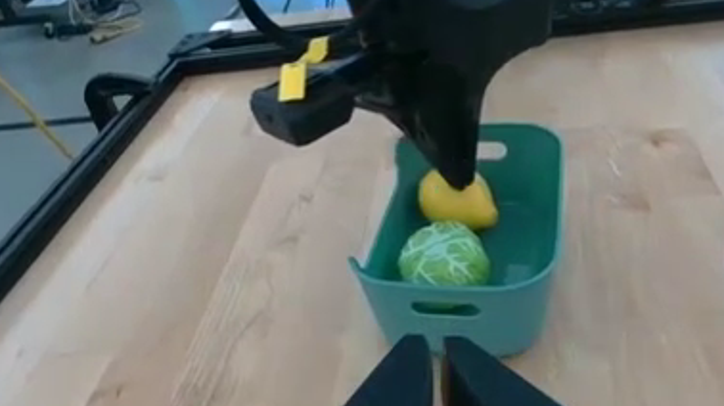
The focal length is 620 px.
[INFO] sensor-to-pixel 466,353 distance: 10 cm
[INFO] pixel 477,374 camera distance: 9 cm
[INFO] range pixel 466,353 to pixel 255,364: 27 cm
